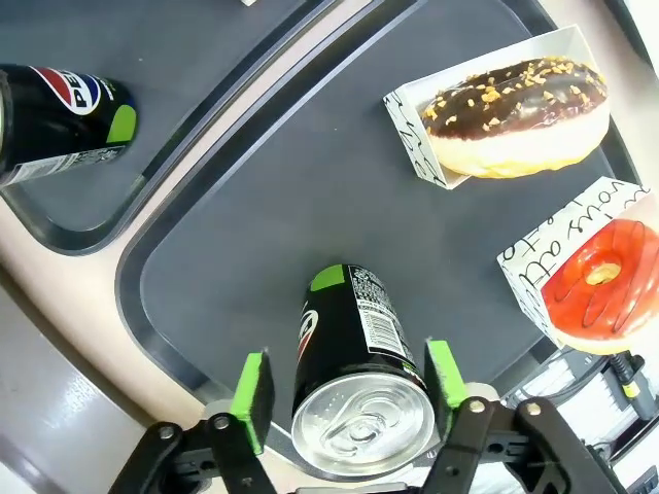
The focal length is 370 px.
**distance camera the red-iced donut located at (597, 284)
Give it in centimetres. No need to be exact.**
17

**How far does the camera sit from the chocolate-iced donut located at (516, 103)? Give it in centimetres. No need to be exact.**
12

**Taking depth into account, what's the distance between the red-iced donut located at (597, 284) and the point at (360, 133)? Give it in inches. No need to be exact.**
6

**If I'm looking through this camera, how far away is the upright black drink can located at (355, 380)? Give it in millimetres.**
108

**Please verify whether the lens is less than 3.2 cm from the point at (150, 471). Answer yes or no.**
no

